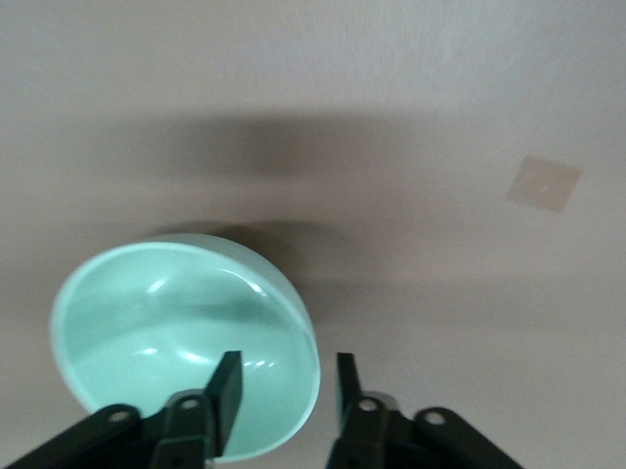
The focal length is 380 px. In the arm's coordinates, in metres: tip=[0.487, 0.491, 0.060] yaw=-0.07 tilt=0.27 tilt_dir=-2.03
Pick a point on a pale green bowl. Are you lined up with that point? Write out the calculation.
Pale green bowl: pixel (167, 331)
Where the gripper would land: (307, 297)
Offset right in the picture ≈ -0.082 m
Offset up in the picture ≈ -0.019 m
Picture right, in the arm's axes = (cos(yaw), sin(yaw)) = (cos(-0.07), sin(-0.07)) = (0.998, -0.070)
Picture up, in the arm's axes = (-sin(yaw), cos(yaw)) = (0.070, 0.998)
Move = offset right × picture right + offset up × picture up = -0.082 × (0.998, -0.070) + (-0.019) × (0.070, 0.998) = (-0.083, -0.013) m
Goal = tip + move = (0.487, 0.491) + (-0.083, -0.013) = (0.404, 0.478) m
Distance to move = √((-0.083)² + (-0.013)²) = 0.084 m
Lined up (within 0.02 m)? 0.084 ≥ 0.02, so no
